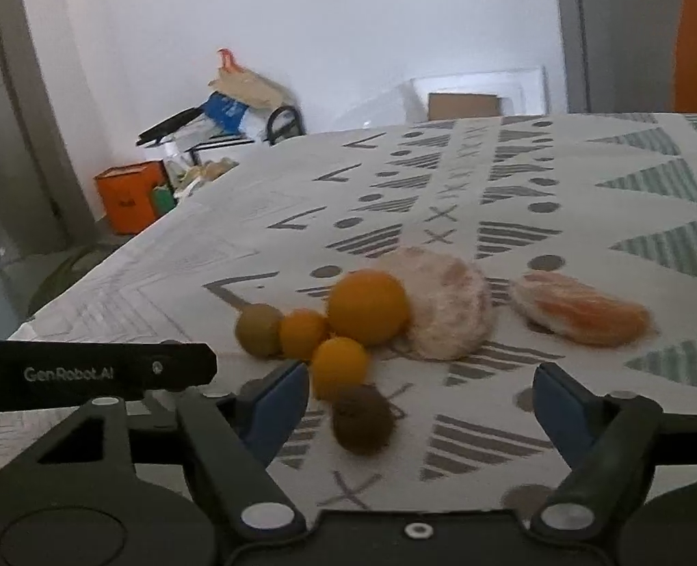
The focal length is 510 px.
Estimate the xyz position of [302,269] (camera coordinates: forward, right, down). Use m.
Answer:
(0.317, -0.029, -0.008)

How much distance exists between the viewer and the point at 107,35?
2133 mm

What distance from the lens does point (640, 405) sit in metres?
0.083

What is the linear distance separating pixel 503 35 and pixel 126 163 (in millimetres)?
2004

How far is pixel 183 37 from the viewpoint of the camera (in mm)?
1974

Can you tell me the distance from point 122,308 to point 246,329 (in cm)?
13.4

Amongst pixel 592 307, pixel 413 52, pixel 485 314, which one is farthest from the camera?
pixel 413 52

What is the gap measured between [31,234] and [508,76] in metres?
2.722

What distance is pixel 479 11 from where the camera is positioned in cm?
147.2

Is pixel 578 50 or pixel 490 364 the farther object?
pixel 578 50

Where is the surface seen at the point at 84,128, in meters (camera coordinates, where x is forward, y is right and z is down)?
(2.425, -1.462, -0.796)

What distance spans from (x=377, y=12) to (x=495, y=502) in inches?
69.84

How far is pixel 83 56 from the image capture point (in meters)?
2.264

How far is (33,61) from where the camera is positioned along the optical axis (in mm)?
2090

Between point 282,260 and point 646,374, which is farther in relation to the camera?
point 282,260

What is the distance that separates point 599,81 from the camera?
1423mm

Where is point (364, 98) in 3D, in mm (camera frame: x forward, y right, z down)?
(1817, 48, -686)

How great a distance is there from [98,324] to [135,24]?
2.262 meters

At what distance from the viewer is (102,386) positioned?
146 millimetres

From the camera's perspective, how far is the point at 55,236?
104.99 inches

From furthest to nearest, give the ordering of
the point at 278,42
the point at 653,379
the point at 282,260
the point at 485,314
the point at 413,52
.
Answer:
the point at 278,42, the point at 413,52, the point at 282,260, the point at 485,314, the point at 653,379

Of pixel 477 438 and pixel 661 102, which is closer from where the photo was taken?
pixel 477 438

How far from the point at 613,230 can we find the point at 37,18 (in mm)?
2834
